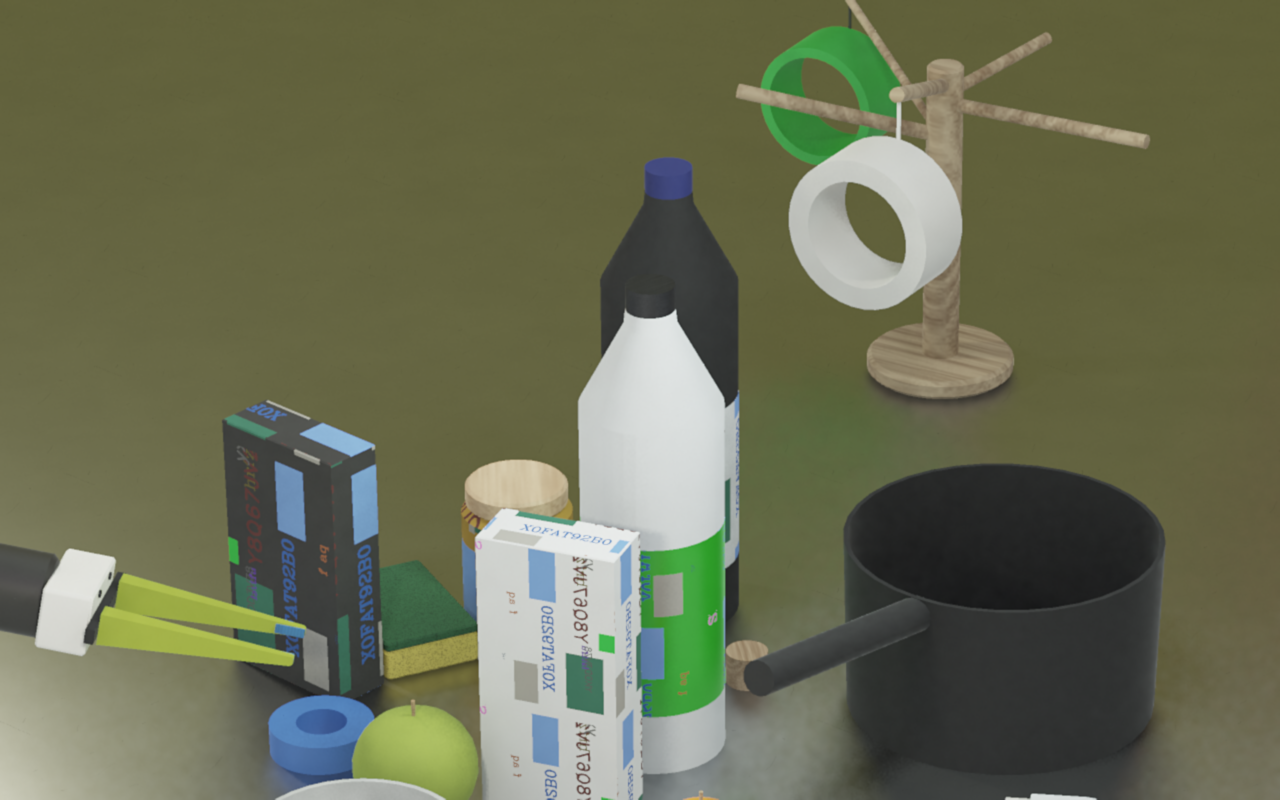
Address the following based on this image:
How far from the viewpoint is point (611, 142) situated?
387.6cm

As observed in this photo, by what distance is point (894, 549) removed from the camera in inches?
121.97

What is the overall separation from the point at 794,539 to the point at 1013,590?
187 millimetres

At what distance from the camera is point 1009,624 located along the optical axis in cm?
292.8

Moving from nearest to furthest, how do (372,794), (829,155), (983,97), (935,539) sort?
(372,794), (935,539), (829,155), (983,97)

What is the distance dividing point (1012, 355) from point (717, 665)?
589 millimetres

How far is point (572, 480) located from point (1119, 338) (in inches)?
17.85

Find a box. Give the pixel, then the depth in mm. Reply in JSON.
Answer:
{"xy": [559, 659], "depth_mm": 2885}

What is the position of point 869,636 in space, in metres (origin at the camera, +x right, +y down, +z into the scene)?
(0.137, 0.141, 2.887)

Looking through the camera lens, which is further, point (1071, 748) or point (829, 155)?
point (829, 155)

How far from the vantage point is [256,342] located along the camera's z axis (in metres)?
3.55

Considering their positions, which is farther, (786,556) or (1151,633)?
(786,556)

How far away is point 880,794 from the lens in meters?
2.96

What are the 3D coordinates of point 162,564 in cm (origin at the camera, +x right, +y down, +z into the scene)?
(-31.8, 11.0, 323.6)

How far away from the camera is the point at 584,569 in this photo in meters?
2.85

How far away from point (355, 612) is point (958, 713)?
386mm

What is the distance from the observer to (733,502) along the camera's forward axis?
3128mm

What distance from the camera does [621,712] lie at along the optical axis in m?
2.90
